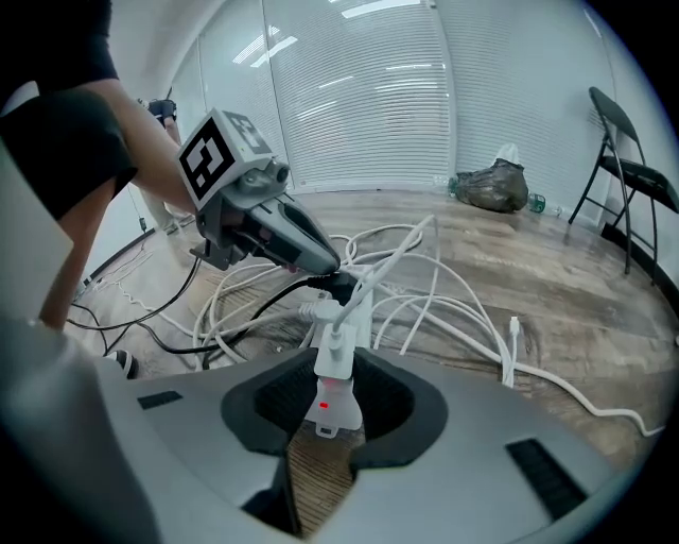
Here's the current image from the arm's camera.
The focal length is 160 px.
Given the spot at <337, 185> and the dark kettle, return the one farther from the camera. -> This image doesn't seem to have a dark kettle in it.
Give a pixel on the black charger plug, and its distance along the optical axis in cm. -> <340, 286>, 17.3 cm
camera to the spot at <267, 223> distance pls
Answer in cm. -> ~13.8 cm
